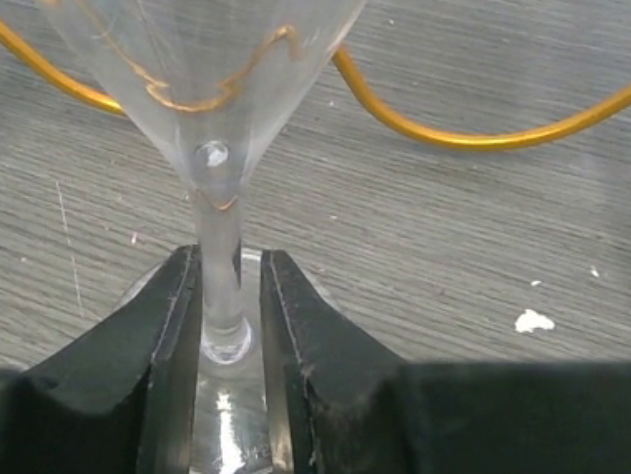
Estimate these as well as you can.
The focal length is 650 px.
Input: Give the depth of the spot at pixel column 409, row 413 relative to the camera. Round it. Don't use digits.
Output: Three centimetres.
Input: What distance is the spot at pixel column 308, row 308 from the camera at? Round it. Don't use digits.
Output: Eleven centimetres.
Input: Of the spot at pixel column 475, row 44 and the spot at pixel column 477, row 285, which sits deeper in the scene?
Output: The spot at pixel column 475, row 44.
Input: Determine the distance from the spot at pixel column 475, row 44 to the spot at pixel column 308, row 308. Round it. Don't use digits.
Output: Eighteen centimetres.
